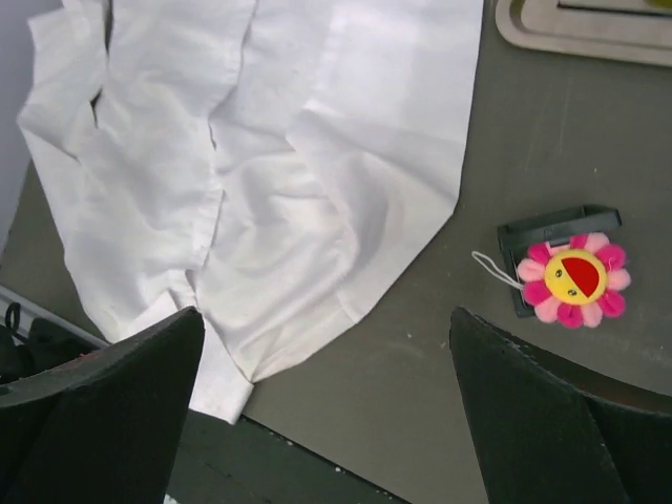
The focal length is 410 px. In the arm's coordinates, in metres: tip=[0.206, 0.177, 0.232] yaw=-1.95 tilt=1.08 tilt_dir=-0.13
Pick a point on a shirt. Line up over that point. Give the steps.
Shirt: pixel (263, 189)
Spot straight below the gripper: (438, 317)
Gap right in the picture ~ -0.167 m
Gap up in the picture ~ 0.125 m
Picture right, in the arm's axes = (cos(yaw), sin(yaw)) = (cos(-1.95), sin(-1.95)) = (-0.370, -0.929)
Picture up, in the arm's axes = (-sin(yaw), cos(yaw)) = (0.929, -0.370)
Move = gap right * picture right + gap up * picture up = -0.167 * (-0.370, -0.929) + 0.125 * (0.929, -0.370) = (0.178, 0.109) m
Goal = tip + move = (0.206, 0.177) + (0.178, 0.109) = (0.384, 0.286) m
Distance to move = sqrt(0.178**2 + 0.109**2) = 0.209 m
Lined up before moving (within 0.02 m)? 0.209 >= 0.02, so no
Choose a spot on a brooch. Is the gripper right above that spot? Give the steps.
Brooch: pixel (575, 280)
Spot straight below the gripper: (438, 317)
Gap right in the picture ~ 0.101 m
Gap up in the picture ~ 0.024 m
Picture right, in the arm's axes = (cos(yaw), sin(yaw)) = (cos(-1.95), sin(-1.95)) = (-0.370, -0.929)
Picture up, in the arm's axes = (-sin(yaw), cos(yaw)) = (0.929, -0.370)
Move = gap right * picture right + gap up * picture up = 0.101 * (-0.370, -0.929) + 0.024 * (0.929, -0.370) = (-0.015, -0.103) m
Goal = tip + move = (0.206, 0.177) + (-0.015, -0.103) = (0.191, 0.074) m
Distance to move = sqrt((-0.015)**2 + (-0.103)**2) = 0.104 m
Lined up (within 0.02 m)? 0.104 >= 0.02, so no
